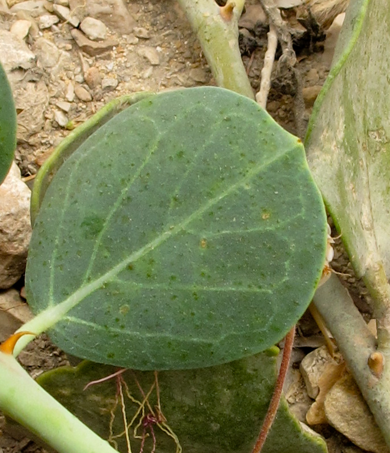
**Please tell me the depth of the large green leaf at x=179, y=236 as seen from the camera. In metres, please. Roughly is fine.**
Approximately 0.12 m.

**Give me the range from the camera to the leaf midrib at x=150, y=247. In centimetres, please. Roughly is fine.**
Approximately 12 cm.

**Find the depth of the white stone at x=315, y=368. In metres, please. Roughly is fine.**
Approximately 0.15 m.

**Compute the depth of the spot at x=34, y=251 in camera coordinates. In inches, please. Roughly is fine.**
Approximately 5 in.

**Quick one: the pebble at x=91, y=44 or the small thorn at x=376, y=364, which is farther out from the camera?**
The pebble.

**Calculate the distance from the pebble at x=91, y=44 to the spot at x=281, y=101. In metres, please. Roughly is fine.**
Approximately 0.04 m.

